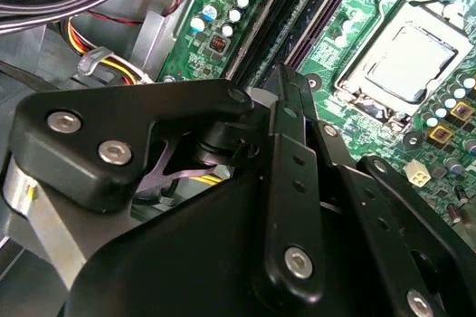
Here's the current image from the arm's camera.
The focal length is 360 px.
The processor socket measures 0.055 meters across.
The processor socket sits 0.191 meters from the camera.
